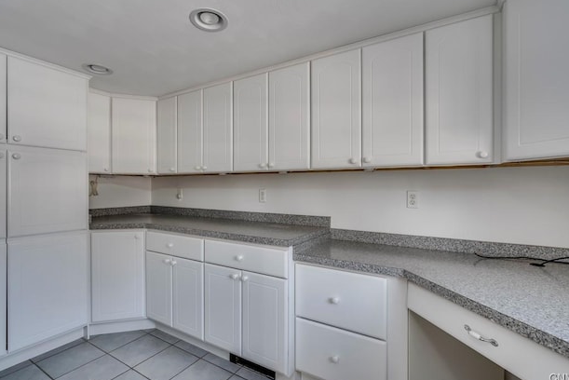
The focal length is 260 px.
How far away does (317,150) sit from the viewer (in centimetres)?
171

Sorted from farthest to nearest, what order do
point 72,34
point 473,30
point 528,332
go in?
point 72,34 → point 473,30 → point 528,332

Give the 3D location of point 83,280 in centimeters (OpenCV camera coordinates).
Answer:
(-156, 71, 206)

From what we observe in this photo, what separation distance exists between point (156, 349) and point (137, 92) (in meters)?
2.19

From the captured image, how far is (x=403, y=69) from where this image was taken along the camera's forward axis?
144cm

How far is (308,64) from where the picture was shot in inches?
68.5

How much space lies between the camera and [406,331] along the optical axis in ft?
4.09

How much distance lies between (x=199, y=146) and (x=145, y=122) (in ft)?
2.37

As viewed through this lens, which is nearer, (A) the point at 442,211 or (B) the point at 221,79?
(A) the point at 442,211

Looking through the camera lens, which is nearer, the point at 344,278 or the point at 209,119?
the point at 344,278

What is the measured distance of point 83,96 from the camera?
2045mm

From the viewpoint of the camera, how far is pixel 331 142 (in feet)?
5.44

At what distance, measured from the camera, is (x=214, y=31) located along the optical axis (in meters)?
1.47

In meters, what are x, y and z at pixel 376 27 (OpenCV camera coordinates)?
(0.51, -0.89, 1.43)

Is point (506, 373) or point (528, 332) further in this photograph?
point (506, 373)

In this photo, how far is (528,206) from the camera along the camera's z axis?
137 cm

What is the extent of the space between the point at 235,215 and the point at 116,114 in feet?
4.73

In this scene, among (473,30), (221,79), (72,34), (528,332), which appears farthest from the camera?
(221,79)

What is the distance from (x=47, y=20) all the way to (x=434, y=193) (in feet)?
7.80

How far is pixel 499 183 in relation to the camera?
1.44 m

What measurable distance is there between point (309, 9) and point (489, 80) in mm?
931

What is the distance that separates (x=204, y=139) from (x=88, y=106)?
0.98m

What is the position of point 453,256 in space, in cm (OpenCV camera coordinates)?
(95, 37, 145)
